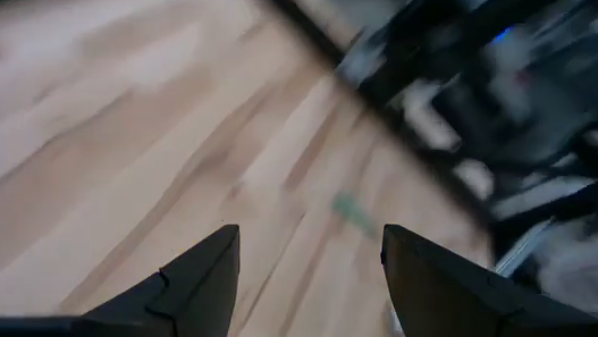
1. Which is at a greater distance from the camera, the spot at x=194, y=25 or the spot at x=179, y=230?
the spot at x=194, y=25
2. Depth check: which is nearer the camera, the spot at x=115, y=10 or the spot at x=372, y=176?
the spot at x=115, y=10
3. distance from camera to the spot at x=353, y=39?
730 mm
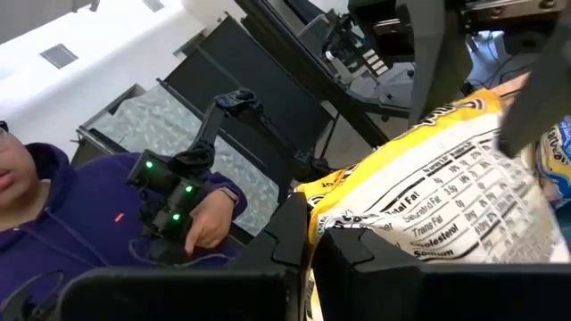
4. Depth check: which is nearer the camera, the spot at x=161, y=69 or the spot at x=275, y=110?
the spot at x=275, y=110
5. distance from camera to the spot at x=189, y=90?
2903 mm
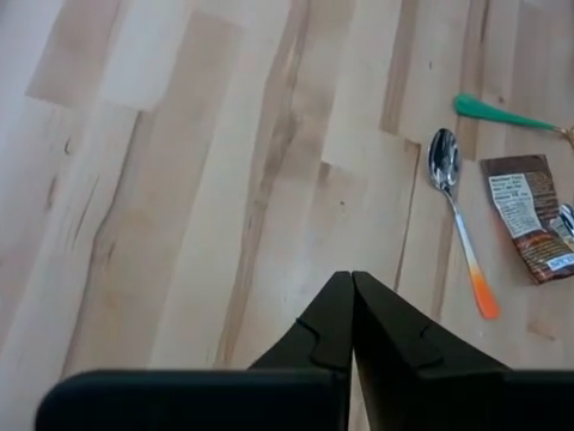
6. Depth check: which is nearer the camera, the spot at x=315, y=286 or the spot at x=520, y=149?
the spot at x=315, y=286
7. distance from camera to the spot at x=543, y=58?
389 mm
